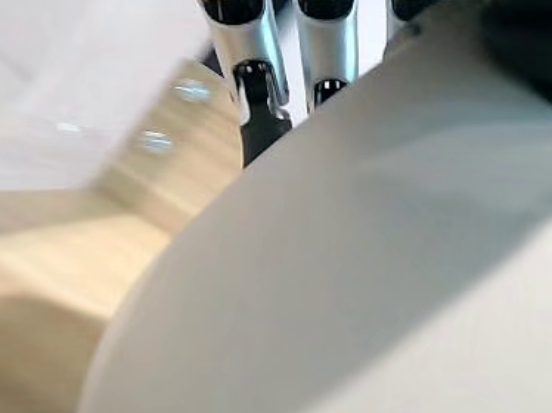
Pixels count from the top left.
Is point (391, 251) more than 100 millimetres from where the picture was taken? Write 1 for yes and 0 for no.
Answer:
0
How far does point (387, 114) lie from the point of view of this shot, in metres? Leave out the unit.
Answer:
0.07
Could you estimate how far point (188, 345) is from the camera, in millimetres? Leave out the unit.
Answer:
70
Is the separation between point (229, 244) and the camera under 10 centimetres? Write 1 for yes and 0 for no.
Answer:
1
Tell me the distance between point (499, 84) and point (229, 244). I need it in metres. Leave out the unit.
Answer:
0.05
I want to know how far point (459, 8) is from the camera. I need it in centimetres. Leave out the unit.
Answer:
6
